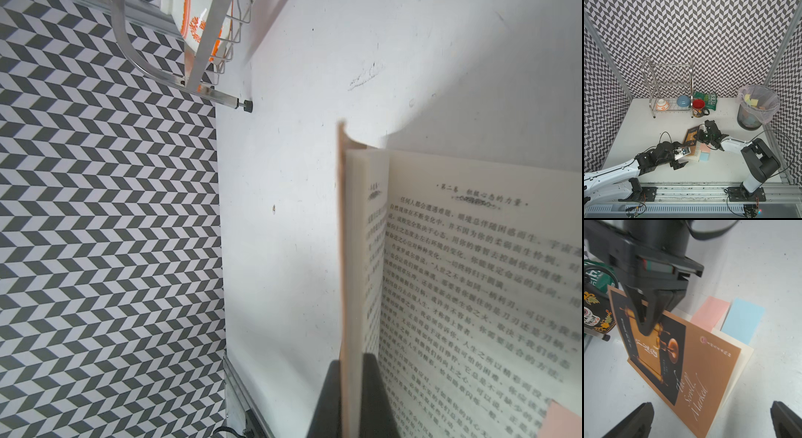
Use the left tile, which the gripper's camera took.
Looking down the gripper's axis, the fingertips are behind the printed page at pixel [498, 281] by 32 mm.
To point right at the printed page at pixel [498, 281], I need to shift 83 mm right and 11 mm up.
